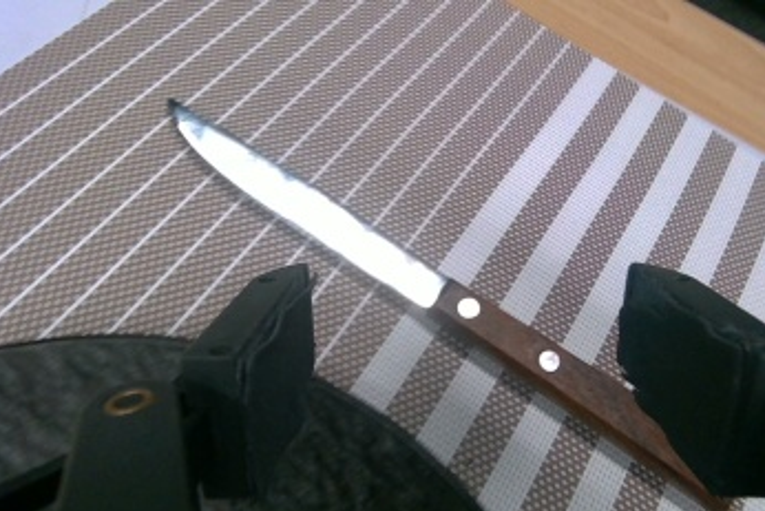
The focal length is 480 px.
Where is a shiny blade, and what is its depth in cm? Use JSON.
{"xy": [299, 204], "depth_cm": 15.4}
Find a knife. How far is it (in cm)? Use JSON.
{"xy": [589, 392], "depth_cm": 13.5}
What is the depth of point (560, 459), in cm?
13.7
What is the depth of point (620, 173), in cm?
17.9
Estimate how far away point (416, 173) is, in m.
0.166
